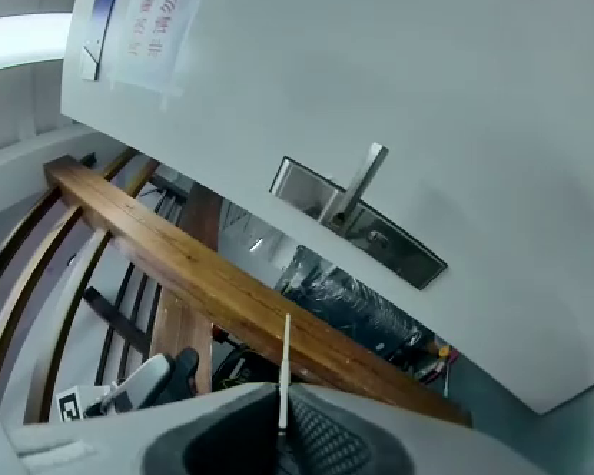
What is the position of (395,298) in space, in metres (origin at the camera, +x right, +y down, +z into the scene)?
(0.194, 0.113, 0.391)

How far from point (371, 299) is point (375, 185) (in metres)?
0.880

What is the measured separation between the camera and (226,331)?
66.0 centimetres

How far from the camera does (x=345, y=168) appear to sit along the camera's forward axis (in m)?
0.335

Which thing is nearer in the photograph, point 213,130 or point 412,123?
point 412,123

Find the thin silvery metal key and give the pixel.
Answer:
[284,368]

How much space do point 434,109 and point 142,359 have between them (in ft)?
7.450

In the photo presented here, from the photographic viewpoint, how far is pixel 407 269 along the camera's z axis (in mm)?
358

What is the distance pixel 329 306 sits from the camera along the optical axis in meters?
1.078

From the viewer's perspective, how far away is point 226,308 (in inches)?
23.38

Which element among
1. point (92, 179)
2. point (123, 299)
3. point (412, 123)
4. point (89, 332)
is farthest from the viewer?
point (123, 299)

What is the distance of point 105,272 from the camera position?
1782mm

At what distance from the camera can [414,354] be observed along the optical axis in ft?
3.553

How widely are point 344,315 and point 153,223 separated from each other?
971 mm

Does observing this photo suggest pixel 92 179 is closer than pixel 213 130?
No

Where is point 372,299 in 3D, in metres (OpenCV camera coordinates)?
(0.401, 0.316, 1.069)

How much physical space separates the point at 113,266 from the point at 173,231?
1961mm

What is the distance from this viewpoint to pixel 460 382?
791mm
